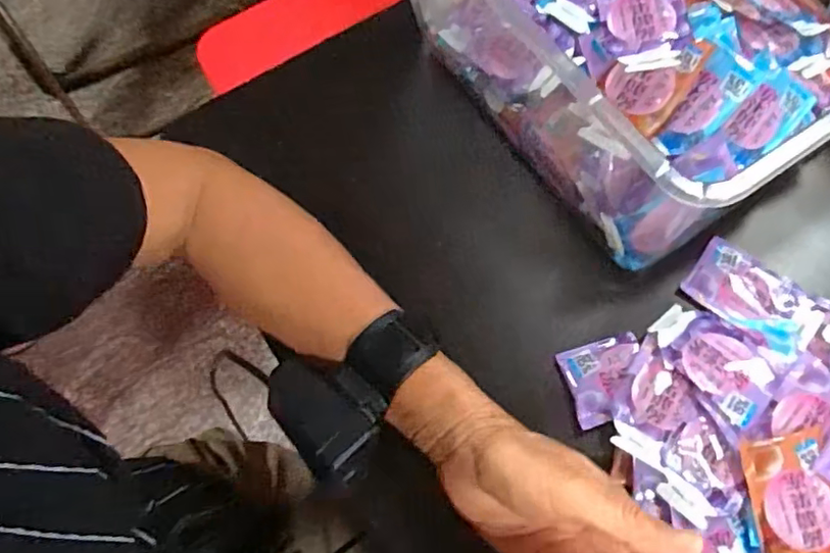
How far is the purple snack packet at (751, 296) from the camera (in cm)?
37.3
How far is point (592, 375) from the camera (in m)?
0.350
